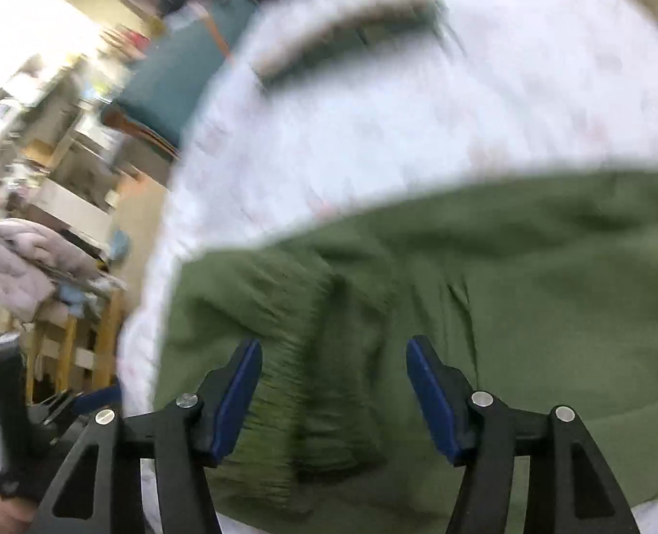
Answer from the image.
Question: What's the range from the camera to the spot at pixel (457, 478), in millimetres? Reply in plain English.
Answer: Measured from the camera, the spot at pixel (457, 478) is 129 millimetres away.

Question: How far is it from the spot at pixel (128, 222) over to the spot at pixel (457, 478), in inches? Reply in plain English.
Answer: The segment joining the spot at pixel (128, 222) and the spot at pixel (457, 478) has a length of 99.2 inches.

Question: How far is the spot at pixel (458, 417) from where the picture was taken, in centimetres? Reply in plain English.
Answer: The spot at pixel (458, 417) has a depth from the camera of 6.9 centimetres.

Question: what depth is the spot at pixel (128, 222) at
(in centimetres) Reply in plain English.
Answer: The camera sees the spot at pixel (128, 222) at a depth of 196.7 centimetres.

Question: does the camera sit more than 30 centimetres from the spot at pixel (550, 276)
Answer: nope

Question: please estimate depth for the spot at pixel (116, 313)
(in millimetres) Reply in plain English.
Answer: The estimated depth of the spot at pixel (116, 313) from the camera is 1154 millimetres.

